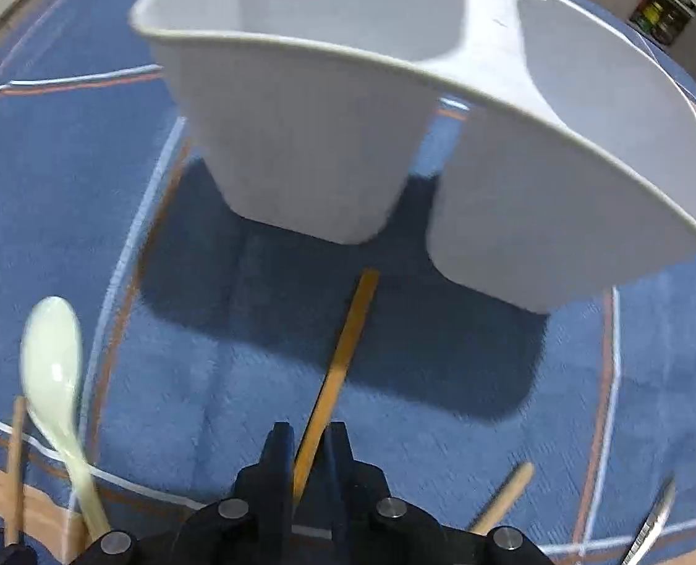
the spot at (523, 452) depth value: 122 mm
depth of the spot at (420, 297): 137 mm
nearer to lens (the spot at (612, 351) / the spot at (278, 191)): the spot at (278, 191)
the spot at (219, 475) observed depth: 109 mm
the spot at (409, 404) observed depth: 124 mm
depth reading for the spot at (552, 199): 69 mm
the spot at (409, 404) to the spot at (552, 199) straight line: 83 mm
